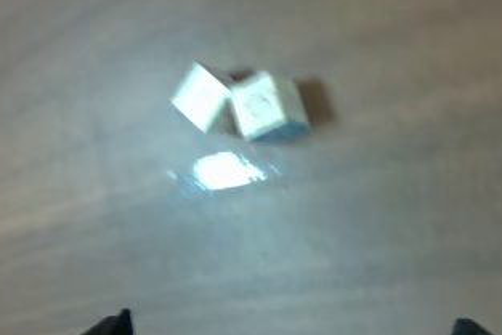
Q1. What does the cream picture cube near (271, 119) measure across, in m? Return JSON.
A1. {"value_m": 0.04}

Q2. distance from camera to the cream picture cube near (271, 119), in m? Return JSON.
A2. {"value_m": 0.29}

